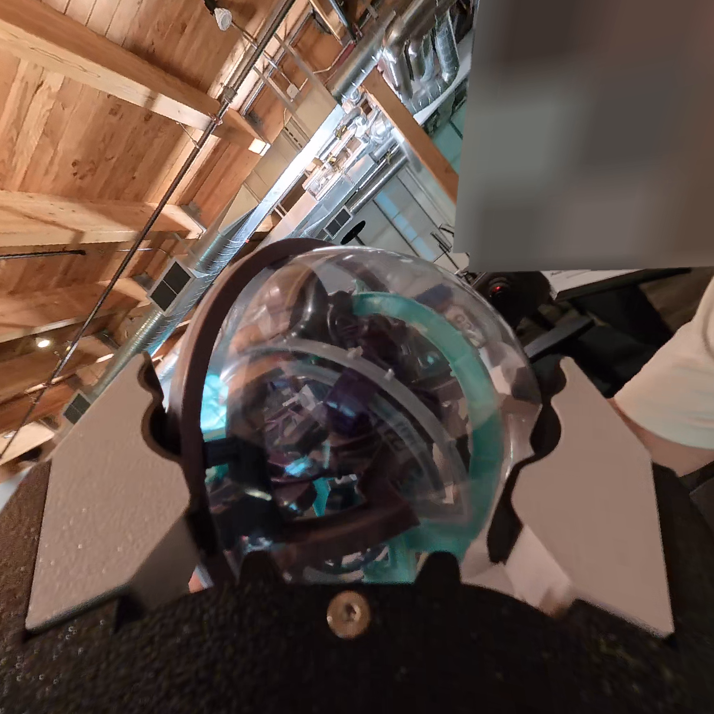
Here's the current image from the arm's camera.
Query: Is the surface at column 54, row 313 out past 6 feet from the camera?
Result: yes
Query: How far off is the surface at column 141, row 14 from whoever took this picture (feet)?
Result: 7.7 feet, roughly.
Query: Relative to the surface at column 95, row 1, how far back does the surface at column 188, row 266 sit (feet)?
Result: 6.1 feet farther.
Query: Guess how far the surface at column 142, row 399 is from the lens. In feet, please.
Result: Looks like 0.3 feet.
Query: Which lies at the greater depth: the surface at column 119, row 398 or the surface at column 92, row 548?
Result: The surface at column 119, row 398, it's more distant.
